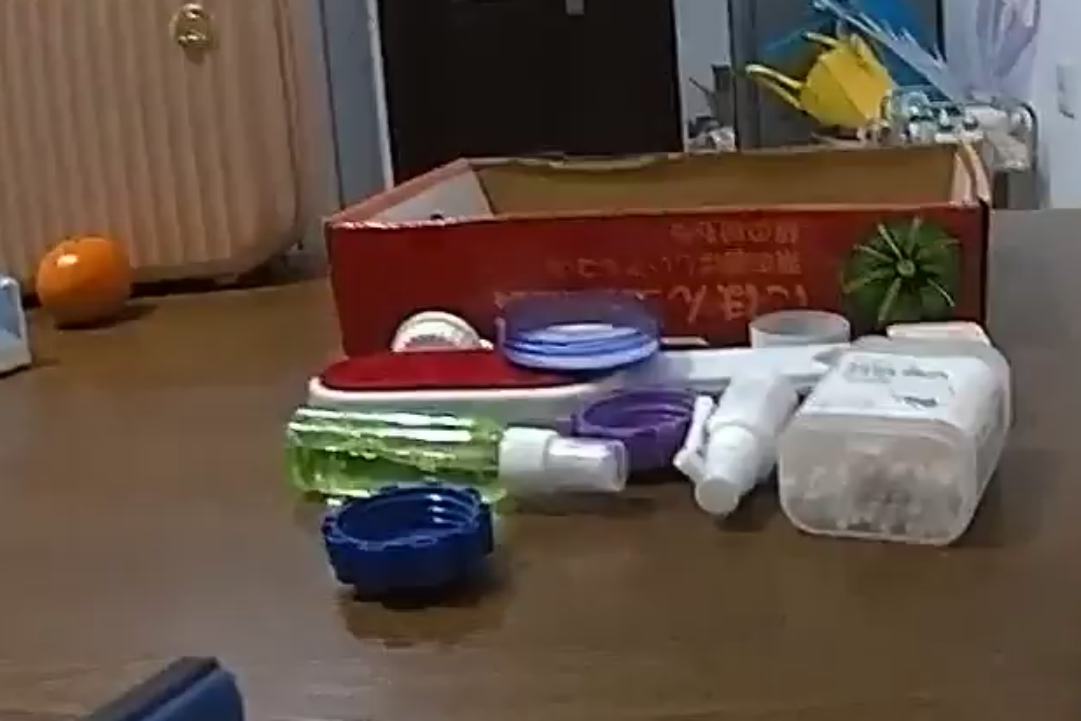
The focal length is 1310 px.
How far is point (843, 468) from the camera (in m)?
0.414
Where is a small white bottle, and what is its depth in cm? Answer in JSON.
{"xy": [739, 440], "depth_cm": 45.0}
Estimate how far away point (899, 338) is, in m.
0.479
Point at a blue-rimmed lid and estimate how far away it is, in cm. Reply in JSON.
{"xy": [578, 336], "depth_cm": 52.3}
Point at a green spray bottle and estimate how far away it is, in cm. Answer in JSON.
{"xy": [404, 452], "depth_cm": 46.3}
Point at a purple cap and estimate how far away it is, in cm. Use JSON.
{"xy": [635, 420], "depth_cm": 49.1}
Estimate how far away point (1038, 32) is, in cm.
232.1
